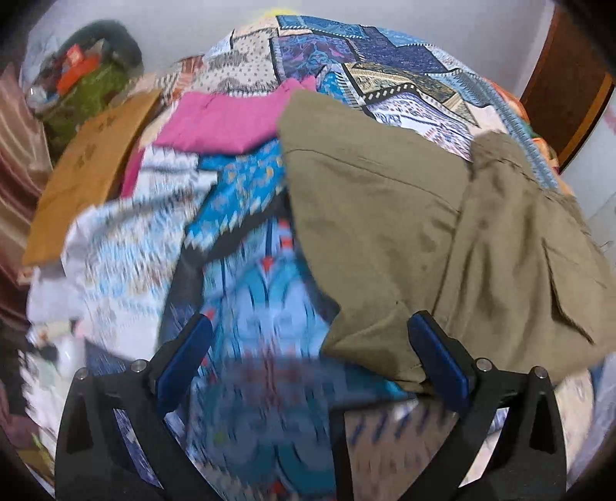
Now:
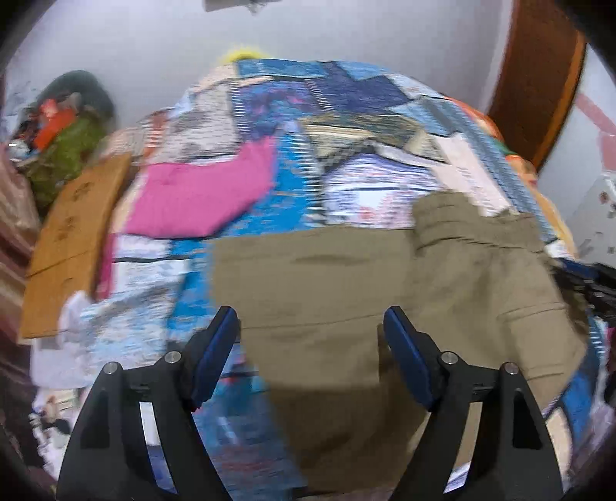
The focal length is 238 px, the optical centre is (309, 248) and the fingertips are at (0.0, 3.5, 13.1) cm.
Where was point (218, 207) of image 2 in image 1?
[254, 129]
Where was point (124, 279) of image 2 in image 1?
[147, 186]
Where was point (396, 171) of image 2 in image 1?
[437, 115]
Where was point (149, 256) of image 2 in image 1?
[178, 167]
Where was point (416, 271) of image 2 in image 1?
[472, 188]
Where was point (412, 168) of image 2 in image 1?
[451, 119]
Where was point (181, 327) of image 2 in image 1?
[206, 231]
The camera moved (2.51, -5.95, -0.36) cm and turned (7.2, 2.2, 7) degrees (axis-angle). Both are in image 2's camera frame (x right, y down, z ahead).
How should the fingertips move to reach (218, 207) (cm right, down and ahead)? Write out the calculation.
Same point in image 1: (254, 129)
Lens distortion: too large to triangulate
Depth ≈ 30.3 cm
Right of the camera ≈ -12.3 cm
Down from the camera ≈ -5.5 cm
From the fingertips = (right, down, depth) − fingertips = (-12.3, -5.5, 30.3) − (0.0, 3.5, 13.1) = (-12.3, -9.0, 17.2) cm
Would the fingertips close on that exact spot? no
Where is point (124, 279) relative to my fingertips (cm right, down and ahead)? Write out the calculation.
Same point in image 1: (147, 186)
Lens distortion: too large to triangulate
Depth ≈ 23.3 cm
Right of the camera ≈ -23.6 cm
Down from the camera ≈ 3.9 cm
From the fingertips = (right, down, depth) − fingertips = (-23.6, 3.9, 23.3) − (0.0, 3.5, 13.1) = (-23.6, 0.4, 10.2) cm
Would the fingertips close on that exact spot? no
